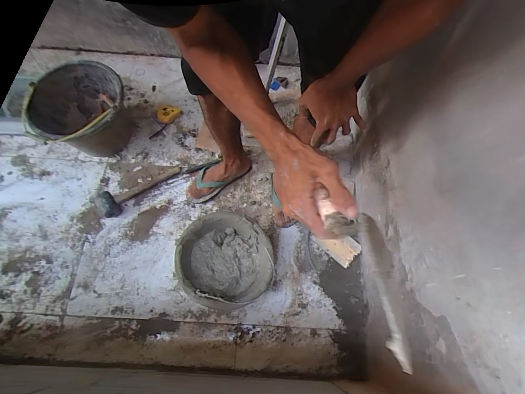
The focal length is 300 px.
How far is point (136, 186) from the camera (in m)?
0.991
